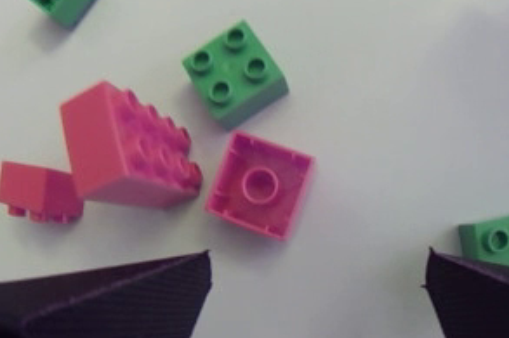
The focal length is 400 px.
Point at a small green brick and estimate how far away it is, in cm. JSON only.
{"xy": [238, 82], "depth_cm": 14.8}
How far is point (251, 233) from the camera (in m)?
0.157
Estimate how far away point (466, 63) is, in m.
0.164
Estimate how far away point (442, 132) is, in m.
0.160
